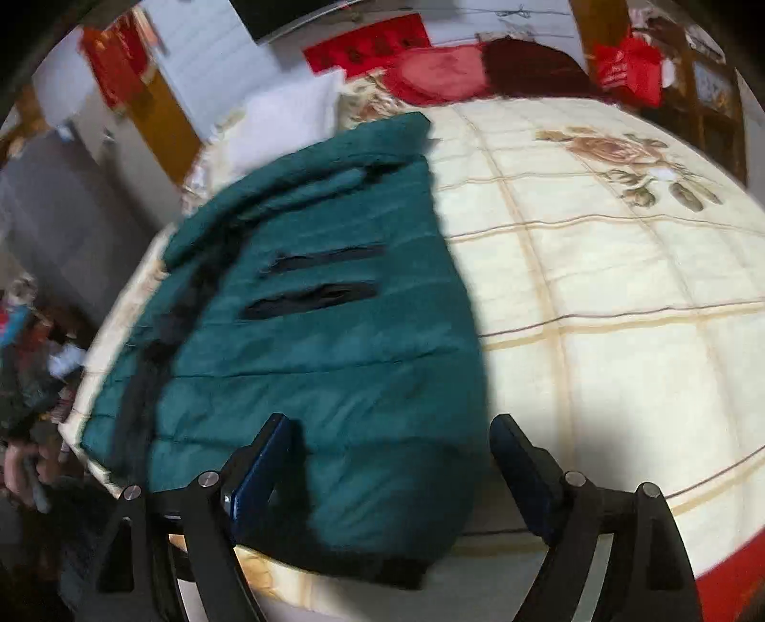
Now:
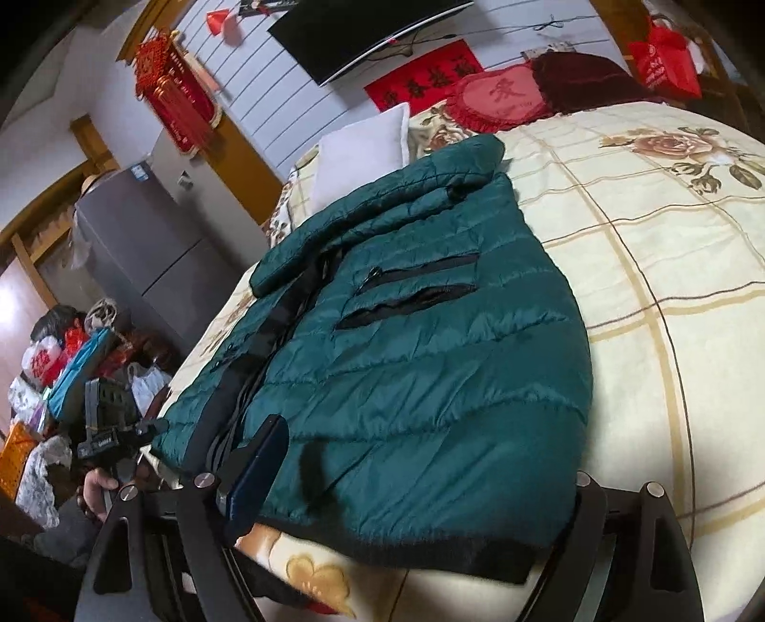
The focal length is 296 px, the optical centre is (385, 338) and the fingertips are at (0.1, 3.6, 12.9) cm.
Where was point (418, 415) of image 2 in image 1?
[322, 437]
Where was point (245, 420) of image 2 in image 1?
[157, 415]
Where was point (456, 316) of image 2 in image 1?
[358, 325]
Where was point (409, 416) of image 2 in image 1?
[314, 436]
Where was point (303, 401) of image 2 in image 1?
[209, 400]
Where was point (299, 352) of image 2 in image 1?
[204, 343]
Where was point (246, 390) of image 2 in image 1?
[155, 382]
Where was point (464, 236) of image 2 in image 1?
[372, 225]
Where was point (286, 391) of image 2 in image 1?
[192, 387]
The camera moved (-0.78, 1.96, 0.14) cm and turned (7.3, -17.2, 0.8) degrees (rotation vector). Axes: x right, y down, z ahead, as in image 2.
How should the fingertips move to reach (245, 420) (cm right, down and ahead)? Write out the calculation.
Same point in image 1: (157, 415)
Lens distortion: too large to triangulate
Estimated depth ≈ 19.3 cm
Right of the camera ≈ -10.2 cm
Down from the camera ≈ 6.0 cm
From the fingertips = (right, down, depth) − fingertips = (-10.2, 6.0, 19.3) − (0.1, 3.6, 12.9) = (-10.3, 2.4, 6.4) cm
Between the fingers? no
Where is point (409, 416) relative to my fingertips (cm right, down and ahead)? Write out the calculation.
Same point in image 1: (314, 436)
Lens distortion: too large to triangulate
Estimated depth ≈ 11.1 cm
Right of the camera = (x − centre x) × depth / focal length = (409 − 385) × 11.1 / 296 = 0.9 cm
Down from the camera = (y − centre y) × depth / focal length = (416 − 338) × 11.1 / 296 = 2.9 cm
From the fingertips = (right, down, depth) − fingertips = (0.9, 2.9, 11.1) − (0.1, 3.6, 12.9) = (0.8, -0.7, -1.8) cm
Between the fingers? maybe
